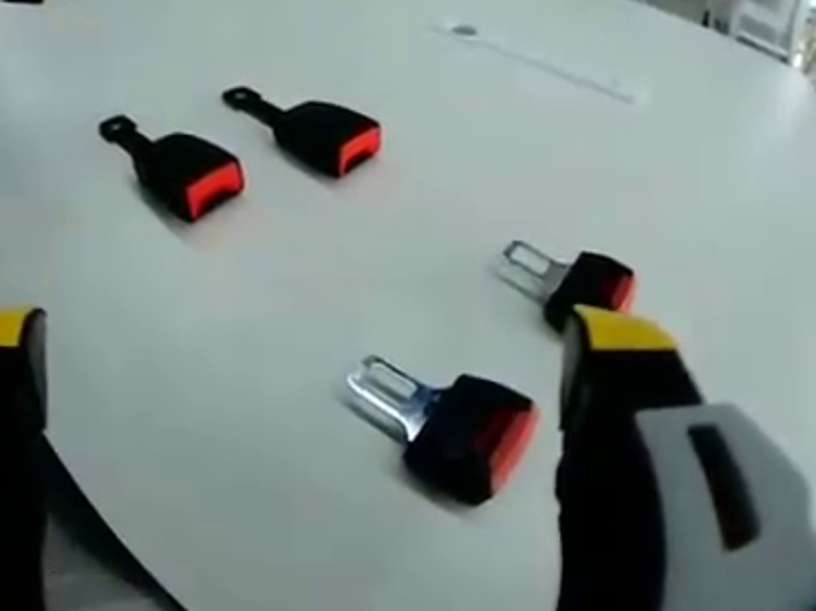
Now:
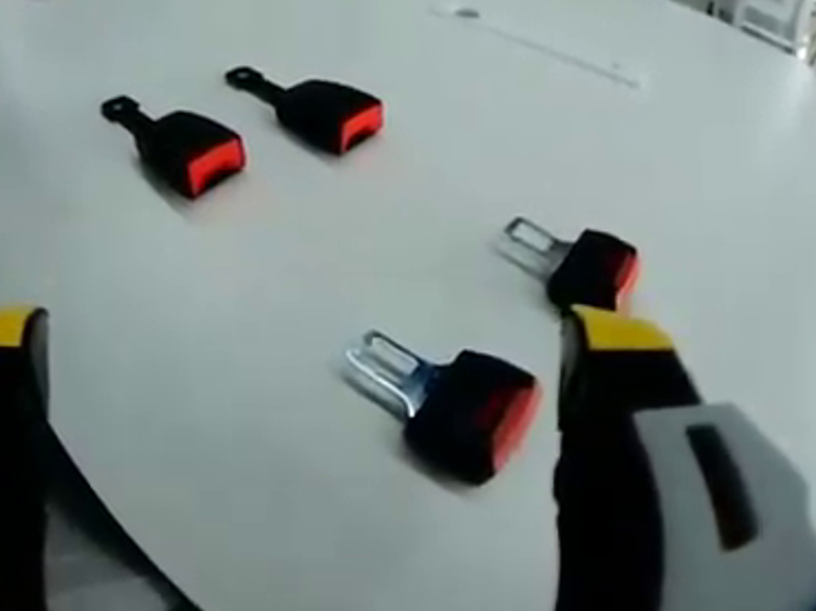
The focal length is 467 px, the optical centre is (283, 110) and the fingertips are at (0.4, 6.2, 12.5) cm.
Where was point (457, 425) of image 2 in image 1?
[456, 448]
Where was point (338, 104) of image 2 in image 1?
[337, 126]
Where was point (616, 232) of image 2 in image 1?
[613, 255]
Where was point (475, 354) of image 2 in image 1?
[473, 378]
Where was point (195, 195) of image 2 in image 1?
[193, 218]
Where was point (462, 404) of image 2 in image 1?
[460, 428]
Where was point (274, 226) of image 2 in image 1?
[273, 249]
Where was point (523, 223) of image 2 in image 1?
[521, 246]
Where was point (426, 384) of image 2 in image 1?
[425, 408]
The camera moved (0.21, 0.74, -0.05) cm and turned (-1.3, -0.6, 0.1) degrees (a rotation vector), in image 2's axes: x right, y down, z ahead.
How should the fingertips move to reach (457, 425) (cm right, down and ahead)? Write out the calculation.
Same point in image 1: (456, 448)
Lens distortion: too large to triangulate
Depth by eye ≈ 13.8 cm
Right of the camera ≈ 6.6 cm
Down from the camera ≈ 11.9 cm
Offset = (right, down, depth) - fingertips = (6.6, 11.9, 13.8) - (0.4, 6.2, 12.5) = (6.2, 5.7, 1.3) cm
If I closed now, would that point be between the fingertips? no
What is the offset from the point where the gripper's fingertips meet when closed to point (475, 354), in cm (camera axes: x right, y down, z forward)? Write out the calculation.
Same point in image 1: (473, 378)
Lens distortion: too large to triangulate
Depth by eye ≈ 16.8 cm
Right of the camera ≈ 8.2 cm
Down from the camera ≈ 10.4 cm
Offset = (right, down, depth) - fingertips = (8.2, 10.4, 16.8) - (0.4, 6.2, 12.5) = (7.8, 4.2, 4.3) cm
If I closed now, would that point be between the fingertips? no
